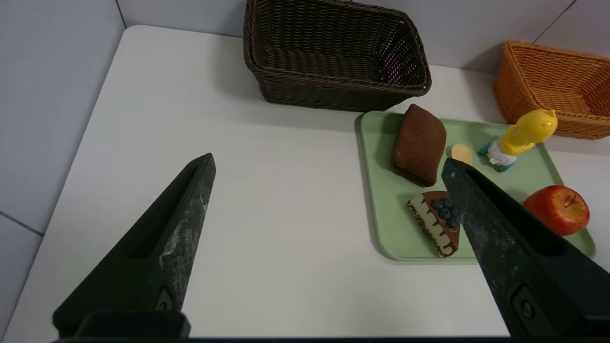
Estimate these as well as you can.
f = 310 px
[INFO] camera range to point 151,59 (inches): 20.7
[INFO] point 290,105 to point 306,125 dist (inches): 1.9
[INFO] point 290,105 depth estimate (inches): 20.9
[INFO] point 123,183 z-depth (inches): 16.2
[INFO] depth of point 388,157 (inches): 20.2
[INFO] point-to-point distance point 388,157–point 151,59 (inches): 17.2
